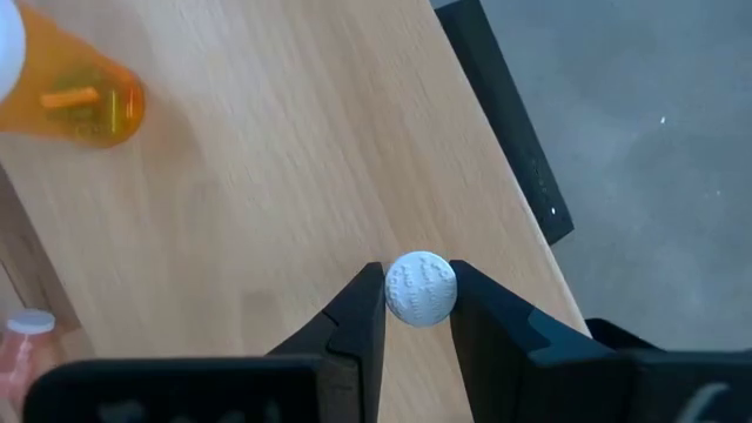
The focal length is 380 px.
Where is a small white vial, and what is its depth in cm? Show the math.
Location: (421, 277)
Edge pixels: (421, 252), (421, 326)
Span in pixels = 326 - 252 = 74 px
Real span ~ 1.8 cm
Depth = focal length * real span / span in pixels = 380 * 1.8 / 74 = 9.2 cm
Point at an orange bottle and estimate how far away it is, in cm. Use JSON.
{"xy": [72, 94], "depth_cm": 12.6}
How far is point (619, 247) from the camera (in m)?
1.171
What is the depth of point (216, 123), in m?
0.163
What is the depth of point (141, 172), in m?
0.162
